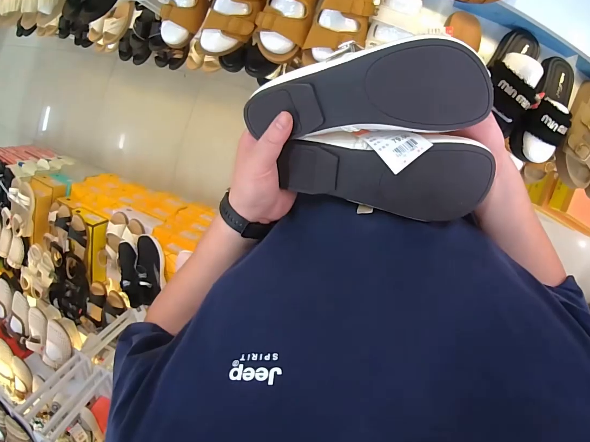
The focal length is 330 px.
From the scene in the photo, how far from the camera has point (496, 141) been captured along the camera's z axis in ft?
0.930

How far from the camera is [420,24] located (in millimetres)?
491

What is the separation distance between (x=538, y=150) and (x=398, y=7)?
0.374 meters

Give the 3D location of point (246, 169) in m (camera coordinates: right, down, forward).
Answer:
(-0.047, -0.049, 0.315)

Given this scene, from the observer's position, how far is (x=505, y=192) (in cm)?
30.7

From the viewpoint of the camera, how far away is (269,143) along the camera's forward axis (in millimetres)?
291

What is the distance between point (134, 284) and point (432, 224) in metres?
1.075

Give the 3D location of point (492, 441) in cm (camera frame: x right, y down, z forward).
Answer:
(10.7, 12.8, 13.4)

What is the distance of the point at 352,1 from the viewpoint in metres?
0.462

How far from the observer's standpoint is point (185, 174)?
1.807m

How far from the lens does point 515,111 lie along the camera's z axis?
472 millimetres

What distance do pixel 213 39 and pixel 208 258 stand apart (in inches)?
16.44

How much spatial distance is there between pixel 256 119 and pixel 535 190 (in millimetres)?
1154

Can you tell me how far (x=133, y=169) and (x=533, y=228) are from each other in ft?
6.655

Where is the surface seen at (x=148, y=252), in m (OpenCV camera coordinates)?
(-0.530, 0.109, 1.107)

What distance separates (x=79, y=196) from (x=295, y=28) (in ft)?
4.876

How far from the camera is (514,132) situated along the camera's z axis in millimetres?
514

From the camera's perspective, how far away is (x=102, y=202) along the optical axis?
1.453m
